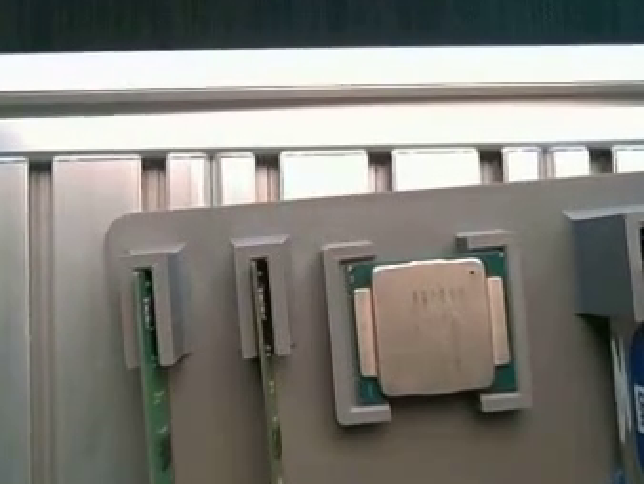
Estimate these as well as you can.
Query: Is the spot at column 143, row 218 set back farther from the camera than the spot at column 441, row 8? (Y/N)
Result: N
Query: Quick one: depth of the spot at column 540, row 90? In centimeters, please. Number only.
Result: 27.5
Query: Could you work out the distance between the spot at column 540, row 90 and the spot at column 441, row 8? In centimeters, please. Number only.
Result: 93.3
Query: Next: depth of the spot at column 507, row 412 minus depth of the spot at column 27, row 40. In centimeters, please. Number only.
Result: -83.1
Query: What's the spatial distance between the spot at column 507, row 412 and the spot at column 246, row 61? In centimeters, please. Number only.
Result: 15.3
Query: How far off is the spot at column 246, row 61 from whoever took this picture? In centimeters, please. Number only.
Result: 26.6
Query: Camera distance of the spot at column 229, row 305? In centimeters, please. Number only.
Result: 25.5
